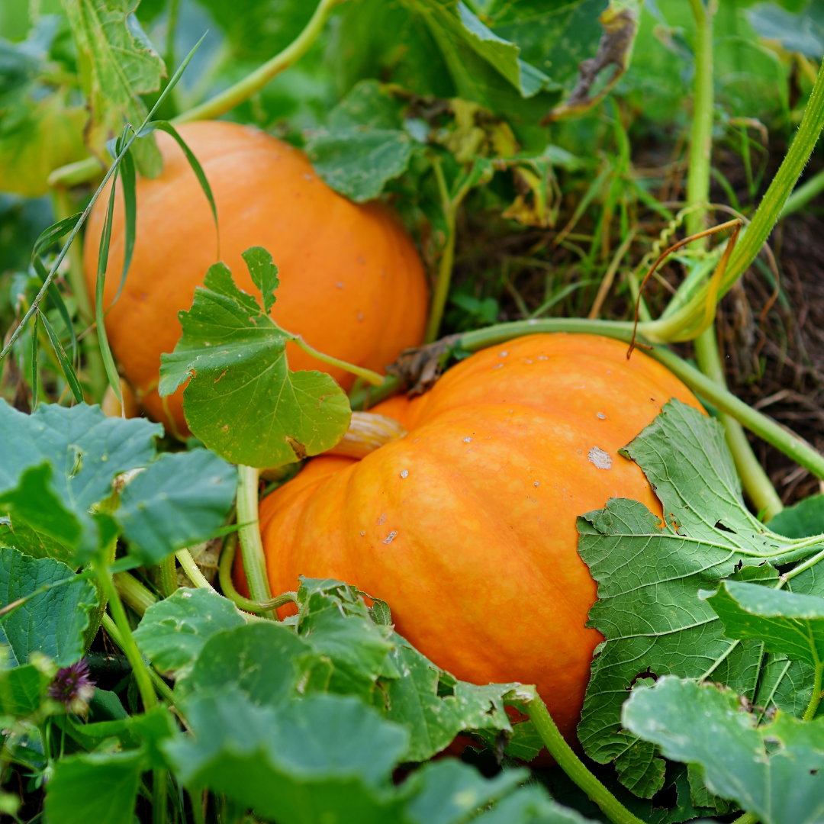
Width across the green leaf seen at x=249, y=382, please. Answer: Around 4.7 inches.
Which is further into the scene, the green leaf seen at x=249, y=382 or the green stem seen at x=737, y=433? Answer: The green stem.
